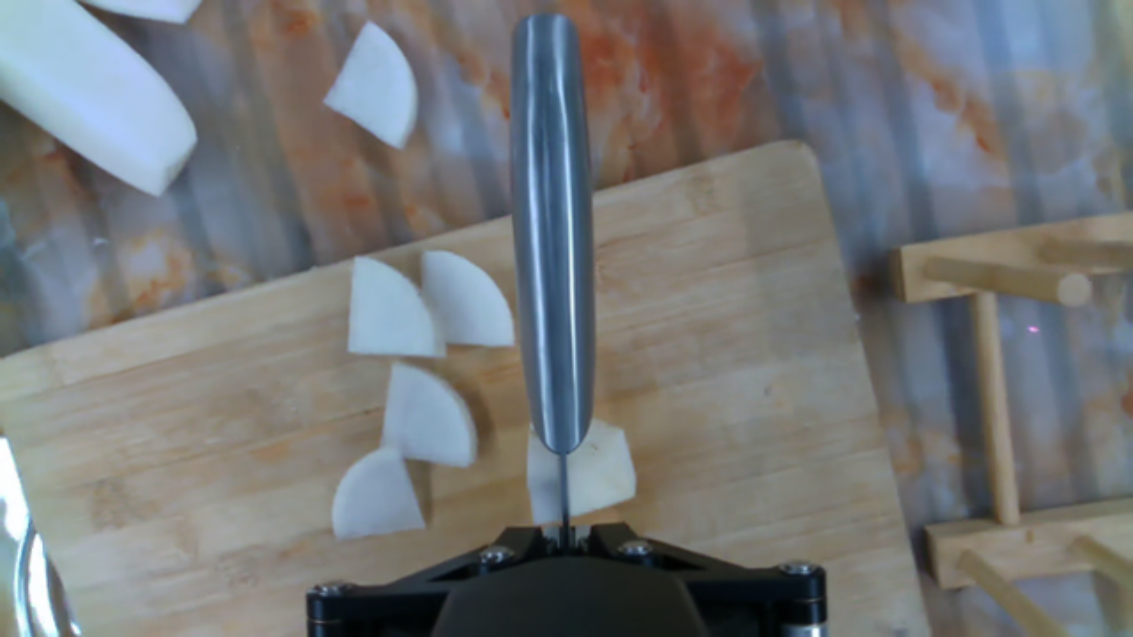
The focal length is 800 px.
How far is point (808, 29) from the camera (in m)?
0.306
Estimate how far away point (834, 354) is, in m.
0.302
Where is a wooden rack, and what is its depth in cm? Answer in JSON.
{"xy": [1080, 533], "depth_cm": 30.8}
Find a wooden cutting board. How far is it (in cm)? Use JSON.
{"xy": [190, 418], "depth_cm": 31.7}
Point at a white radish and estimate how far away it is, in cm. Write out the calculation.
Pixel: (372, 96)
Edges: (362, 126), (401, 52)
Apparent size = sqrt((401 - 362)^2 + (126 - 52)^2) = 84 px
Physical size ≈ 3.2 cm
Distance from the camera = focal length * physical size / apparent size = 800 * 3.2 / 84 = 30.5 cm
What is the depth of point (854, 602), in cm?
31.3
